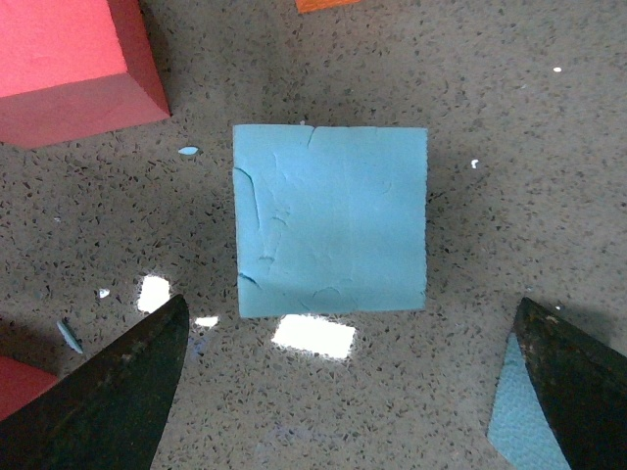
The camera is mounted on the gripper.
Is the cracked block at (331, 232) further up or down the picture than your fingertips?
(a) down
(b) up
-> (b) up
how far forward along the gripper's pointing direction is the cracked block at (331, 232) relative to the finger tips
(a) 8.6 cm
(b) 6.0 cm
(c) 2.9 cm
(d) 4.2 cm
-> (c) 2.9 cm
